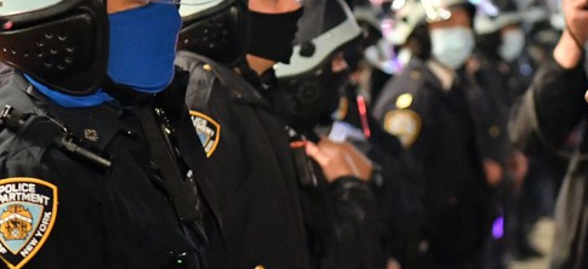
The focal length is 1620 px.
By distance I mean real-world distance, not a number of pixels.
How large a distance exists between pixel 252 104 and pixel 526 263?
1148 cm

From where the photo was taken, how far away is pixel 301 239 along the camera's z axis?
509 centimetres

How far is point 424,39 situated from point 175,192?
672 cm

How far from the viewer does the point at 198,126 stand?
485 centimetres

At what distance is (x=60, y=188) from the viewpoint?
3755mm

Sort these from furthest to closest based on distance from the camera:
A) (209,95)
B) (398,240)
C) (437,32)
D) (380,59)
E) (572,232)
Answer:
(380,59)
(437,32)
(398,240)
(572,232)
(209,95)

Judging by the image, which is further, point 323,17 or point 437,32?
point 437,32

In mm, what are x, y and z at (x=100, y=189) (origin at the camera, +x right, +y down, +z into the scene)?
(-456, 130, 3833)

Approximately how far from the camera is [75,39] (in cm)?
396

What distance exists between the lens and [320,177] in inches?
227

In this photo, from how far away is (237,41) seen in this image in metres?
5.30

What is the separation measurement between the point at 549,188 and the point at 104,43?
15.3m

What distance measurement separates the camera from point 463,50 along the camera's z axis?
36.6 feet

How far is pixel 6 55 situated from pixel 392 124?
5805 millimetres

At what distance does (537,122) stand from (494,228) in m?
4.65

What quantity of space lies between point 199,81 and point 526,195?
12.3m

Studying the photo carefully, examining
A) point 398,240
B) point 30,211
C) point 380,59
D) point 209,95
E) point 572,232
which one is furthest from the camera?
point 380,59

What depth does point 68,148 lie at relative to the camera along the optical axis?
383 centimetres

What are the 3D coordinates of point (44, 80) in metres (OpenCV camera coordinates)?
(-0.61, -0.13, 3.98)

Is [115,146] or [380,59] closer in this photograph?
[115,146]

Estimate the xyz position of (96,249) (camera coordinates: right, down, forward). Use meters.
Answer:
(-0.46, 0.27, 3.79)

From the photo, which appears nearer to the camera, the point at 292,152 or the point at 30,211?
the point at 30,211

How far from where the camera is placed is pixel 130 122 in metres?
4.11
